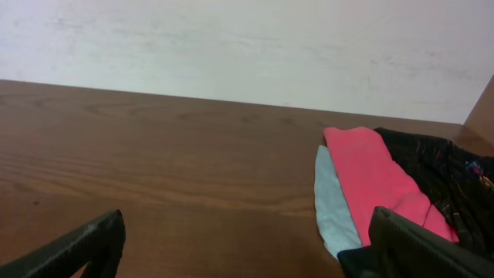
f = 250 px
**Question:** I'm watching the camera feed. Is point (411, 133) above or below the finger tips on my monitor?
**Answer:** above

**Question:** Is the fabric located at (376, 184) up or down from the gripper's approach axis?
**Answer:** down

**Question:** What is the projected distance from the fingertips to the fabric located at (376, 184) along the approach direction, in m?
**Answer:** ~0.23 m

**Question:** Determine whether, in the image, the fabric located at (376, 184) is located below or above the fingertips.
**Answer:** above

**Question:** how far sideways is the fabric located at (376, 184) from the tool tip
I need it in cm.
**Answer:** 19 cm right

